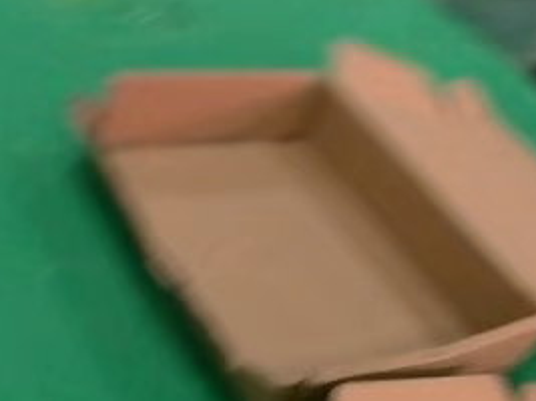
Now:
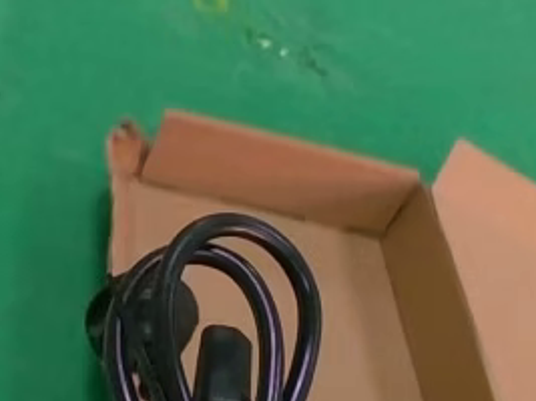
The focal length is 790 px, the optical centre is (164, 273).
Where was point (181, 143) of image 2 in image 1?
[130, 101]
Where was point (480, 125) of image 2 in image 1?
[327, 34]
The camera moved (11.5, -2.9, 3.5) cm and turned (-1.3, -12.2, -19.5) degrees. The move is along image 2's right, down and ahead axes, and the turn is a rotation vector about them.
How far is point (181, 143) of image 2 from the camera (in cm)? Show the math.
Same point in image 1: (130, 101)
Lens distortion: small
Without the rotation = (130, 101) rotated by (1.3, 12.2, 19.5) degrees = (361, 106)
Shift in x = 361 − 181 = 180 px
Pixels from centre = 361 − 164 = 197 px
Depth = (focal length × move right − pixels from centre × move ahead) / shift = (790 × 11.5 − 197 × 3.5) / 180 = (9085 − 689.5) / 180 = 8395.5 / 180 = 46.6 cm
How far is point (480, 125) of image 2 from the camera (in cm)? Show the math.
Same point in image 1: (327, 34)
Lens distortion: small
Without the rotation = (327, 34) rotated by (1.3, 12.2, 19.5) degrees = (595, 99)
Shift in x = 595 − 480 = 115 px
Pixels from centre = 595 − 164 = 431 px
Depth = (focal length × move right − pixels from centre × move ahead) / shift = (790 × 11.5 − 431 × 3.5) / 115 = (9085 − 1508.5) / 115 = 7576.5 / 115 = 65.9 cm
